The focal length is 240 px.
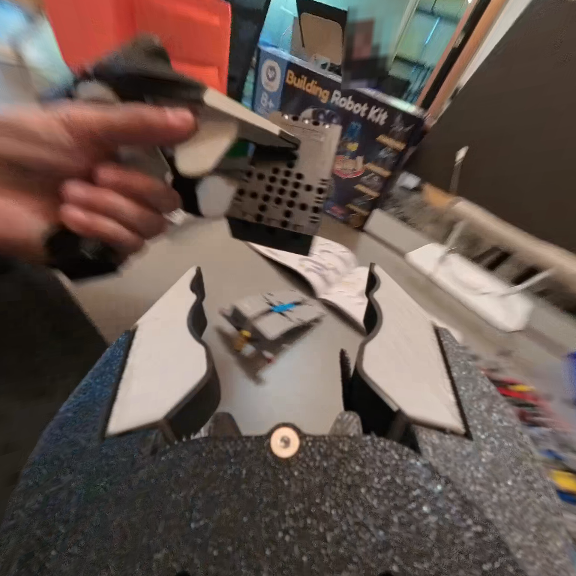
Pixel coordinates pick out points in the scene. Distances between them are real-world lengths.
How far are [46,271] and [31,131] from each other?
170mm

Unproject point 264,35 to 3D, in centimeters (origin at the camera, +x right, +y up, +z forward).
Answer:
(-35.1, 381.1, 364.8)

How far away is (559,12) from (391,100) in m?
0.234

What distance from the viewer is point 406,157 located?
1.497 ft

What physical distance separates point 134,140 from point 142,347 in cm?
12.9

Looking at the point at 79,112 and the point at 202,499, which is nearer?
the point at 202,499

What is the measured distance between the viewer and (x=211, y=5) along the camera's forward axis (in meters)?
0.555

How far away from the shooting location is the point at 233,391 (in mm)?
223

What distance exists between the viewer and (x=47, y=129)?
0.413ft

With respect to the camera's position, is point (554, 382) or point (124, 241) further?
point (554, 382)

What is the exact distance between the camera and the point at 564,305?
6.807ft

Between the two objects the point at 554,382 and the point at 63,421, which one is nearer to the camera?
the point at 63,421

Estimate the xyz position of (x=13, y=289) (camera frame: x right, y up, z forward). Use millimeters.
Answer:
(-241, -1, 212)

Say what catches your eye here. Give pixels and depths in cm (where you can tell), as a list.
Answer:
- kit box (339, 149)
- perforated block (277, 193): 15.6 cm
- blue strip (282, 308): 27.2 cm
- grey table (156, 289): 27.8 cm

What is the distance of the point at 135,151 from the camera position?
153mm

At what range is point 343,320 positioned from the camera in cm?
32.7

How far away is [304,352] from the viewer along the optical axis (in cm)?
27.4

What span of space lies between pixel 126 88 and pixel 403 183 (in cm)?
397.2
